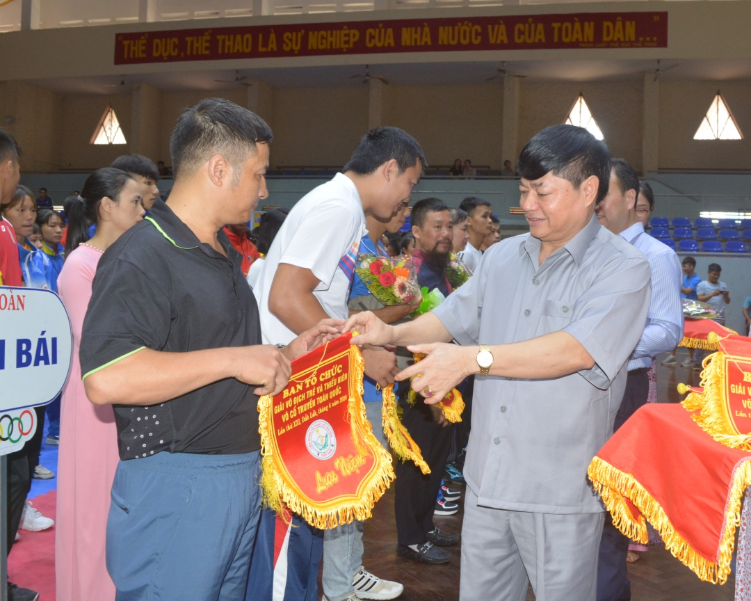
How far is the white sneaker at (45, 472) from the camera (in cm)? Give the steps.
Edges: (32, 475), (55, 475)
Real span parallel to the image plane ≈ 13.8 cm
Span in pixels = 55 - 32 = 23 px
Focal length ≈ 640 px
Depth = focal length × real span / span in pixels = 640 × 13.8 / 23 = 384.0 cm
